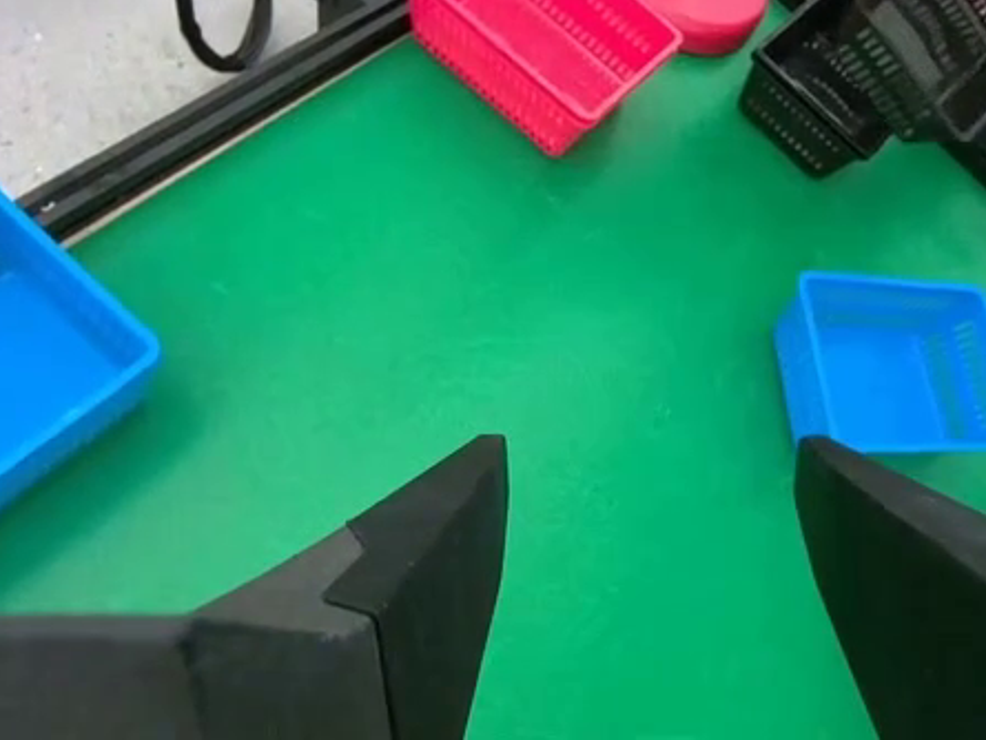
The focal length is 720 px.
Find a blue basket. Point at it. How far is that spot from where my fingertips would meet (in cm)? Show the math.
Where the fingertips would meet: at (655, 473), depth ≈ 11.0 cm
Blue basket: at (896, 375), depth ≈ 50.4 cm
Ahead = object depth − fingertip depth = 50.4 − 11.0 = 39.4 cm
Right of the fingertips ≈ 20.7 cm
Down from the fingertips ≈ 0.0 cm
Straight-line distance = √(ahead² + right² + down²) = √(39.4² + 20.7² + 0.0²) = 44.5 cm
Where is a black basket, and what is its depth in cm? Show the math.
Location: (807, 107)
Opposite edges: (782, 27), (887, 136)
Apparent size = √((887 − 782)² + (136 − 27)²) = 151 px
Actual size ≈ 11.2 cm
Distance from the camera = focal length × actual size / apparent size = 720 × 11.2 / 151 = 53.4 cm
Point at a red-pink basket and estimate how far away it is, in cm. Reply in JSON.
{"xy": [526, 16], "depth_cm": 50.6}
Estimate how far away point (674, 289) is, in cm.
47.2
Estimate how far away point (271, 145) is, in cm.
41.6
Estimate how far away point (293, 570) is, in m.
0.066
